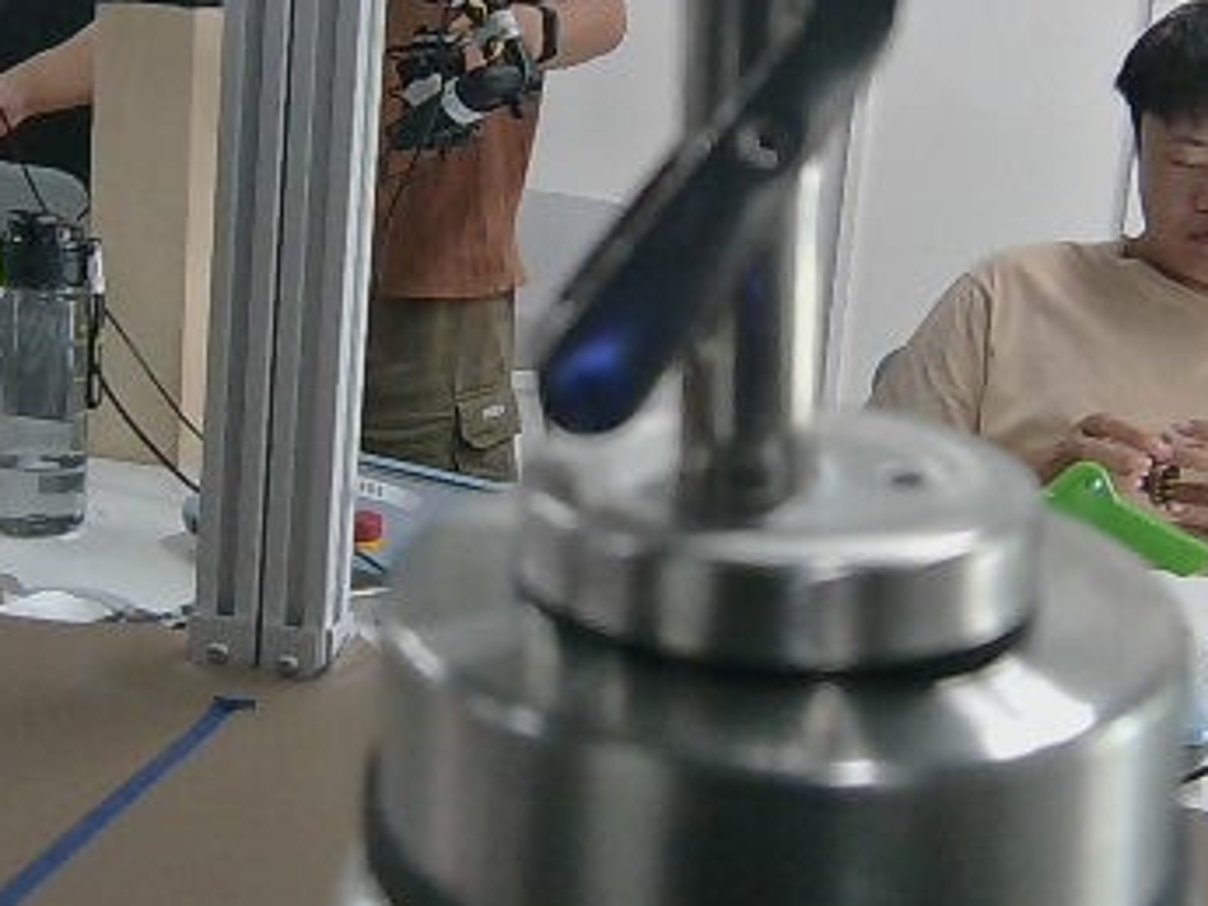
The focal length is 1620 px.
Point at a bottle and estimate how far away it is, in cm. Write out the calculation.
Position in the image: (43, 267)
Endpoints: (45, 215), (45, 533)
Size in pixels = 533 - 215 = 318 px
Real size ≈ 23.7 cm
Distance from the camera = focal length * real size / size in pixels = 1620 * 23.7 / 318 = 120.7 cm
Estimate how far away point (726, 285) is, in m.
0.231
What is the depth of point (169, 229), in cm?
138.5
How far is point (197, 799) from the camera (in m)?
0.596
